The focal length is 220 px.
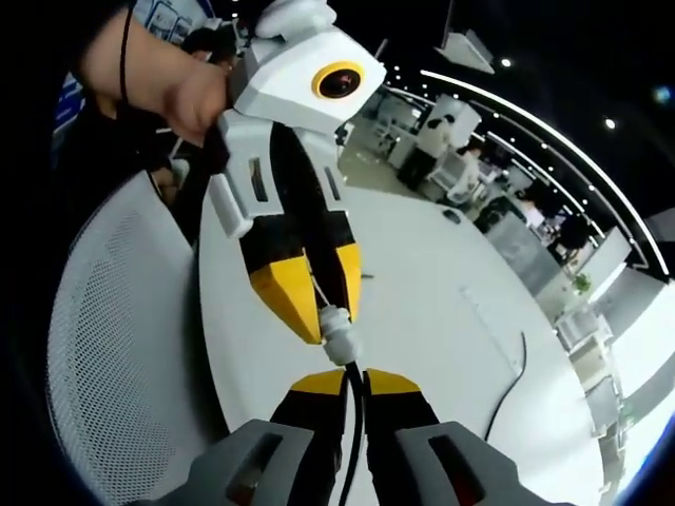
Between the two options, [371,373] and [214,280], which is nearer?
[371,373]

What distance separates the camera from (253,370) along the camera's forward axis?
0.234m

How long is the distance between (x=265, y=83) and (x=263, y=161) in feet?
0.133

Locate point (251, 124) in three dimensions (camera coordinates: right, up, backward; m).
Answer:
(-0.049, 0.071, -0.092)

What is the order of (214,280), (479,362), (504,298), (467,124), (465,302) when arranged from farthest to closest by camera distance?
(467,124), (504,298), (465,302), (479,362), (214,280)

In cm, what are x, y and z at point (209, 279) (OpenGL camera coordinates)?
(-20.7, -2.5, -29.0)

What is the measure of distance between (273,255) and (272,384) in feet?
0.698

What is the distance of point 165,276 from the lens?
9.00 inches

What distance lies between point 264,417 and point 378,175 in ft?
11.255

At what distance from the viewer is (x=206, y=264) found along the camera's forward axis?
30.4cm

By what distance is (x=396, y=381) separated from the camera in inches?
3.42

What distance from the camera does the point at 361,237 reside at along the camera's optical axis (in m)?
0.522

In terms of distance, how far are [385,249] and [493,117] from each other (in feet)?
17.539

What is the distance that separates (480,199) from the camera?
3.276 m

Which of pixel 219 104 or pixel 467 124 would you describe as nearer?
pixel 219 104

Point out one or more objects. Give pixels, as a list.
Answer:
- black cable (357, 405)

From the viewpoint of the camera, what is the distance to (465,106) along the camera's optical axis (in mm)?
3433

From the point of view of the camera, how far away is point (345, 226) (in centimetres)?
13.5
